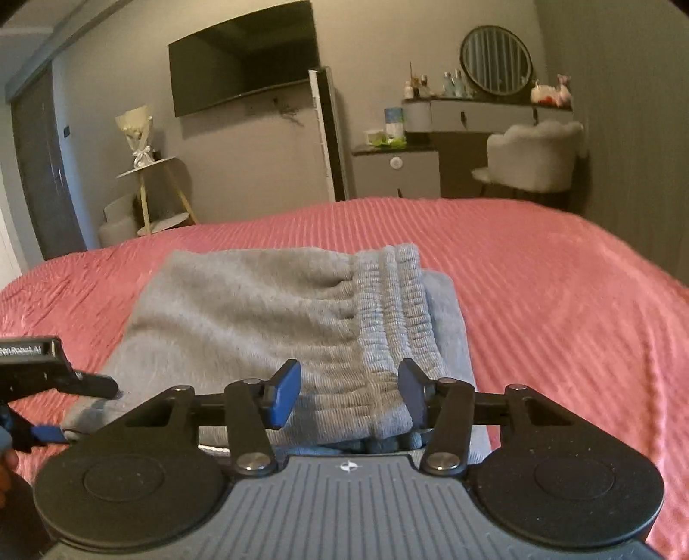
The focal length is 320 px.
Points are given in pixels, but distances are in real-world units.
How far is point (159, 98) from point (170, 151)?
470mm

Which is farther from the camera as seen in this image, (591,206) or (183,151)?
(183,151)

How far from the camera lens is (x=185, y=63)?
1.63 metres

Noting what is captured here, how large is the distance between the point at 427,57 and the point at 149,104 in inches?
82.20

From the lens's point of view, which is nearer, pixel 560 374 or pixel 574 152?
pixel 560 374

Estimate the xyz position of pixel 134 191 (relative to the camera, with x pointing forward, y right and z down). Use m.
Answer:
(2.144, -1.814, -0.876)

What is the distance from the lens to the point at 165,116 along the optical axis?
74.52 inches

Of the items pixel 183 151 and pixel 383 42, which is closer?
pixel 383 42

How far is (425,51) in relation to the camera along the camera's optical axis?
1.54 metres

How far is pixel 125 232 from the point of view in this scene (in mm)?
2011

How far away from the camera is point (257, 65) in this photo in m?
1.66

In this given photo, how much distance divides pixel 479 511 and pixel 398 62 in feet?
7.11

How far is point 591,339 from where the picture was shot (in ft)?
0.79

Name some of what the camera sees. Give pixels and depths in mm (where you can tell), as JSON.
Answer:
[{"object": "bed", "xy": [560, 301], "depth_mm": 301}, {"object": "waistband", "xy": [392, 327]}]

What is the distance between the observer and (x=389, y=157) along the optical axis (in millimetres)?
1525

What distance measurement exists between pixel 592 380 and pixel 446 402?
215mm

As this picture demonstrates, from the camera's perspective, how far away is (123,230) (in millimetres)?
2005

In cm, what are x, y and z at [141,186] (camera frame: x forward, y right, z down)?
(185.2, -149.5, -77.9)
